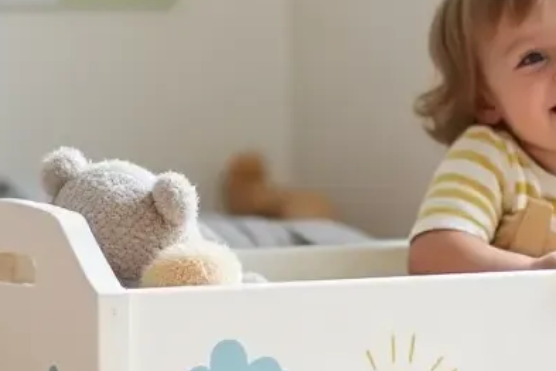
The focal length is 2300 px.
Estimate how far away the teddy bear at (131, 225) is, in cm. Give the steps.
Endpoints: (43, 160), (242, 280)
True span ≈ 22.2 cm
Span in the image = √((242 − 43)² + (280 − 160)²) = 232 px
Depth = focal length × true span / span in the image = 2300 × 22.2 / 232 = 220.1 cm
